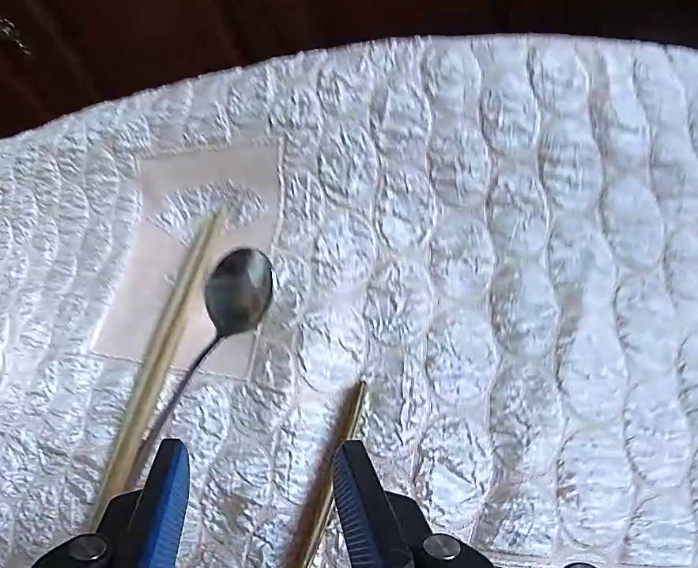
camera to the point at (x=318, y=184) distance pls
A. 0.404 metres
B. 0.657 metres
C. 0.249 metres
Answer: C
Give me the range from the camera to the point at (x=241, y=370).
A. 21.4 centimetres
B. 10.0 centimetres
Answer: A
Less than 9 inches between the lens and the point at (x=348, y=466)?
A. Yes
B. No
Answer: A
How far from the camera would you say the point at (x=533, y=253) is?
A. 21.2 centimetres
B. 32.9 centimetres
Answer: A
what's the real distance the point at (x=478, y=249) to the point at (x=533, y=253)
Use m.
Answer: 0.026 metres
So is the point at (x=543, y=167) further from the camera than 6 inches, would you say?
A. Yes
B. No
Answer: A
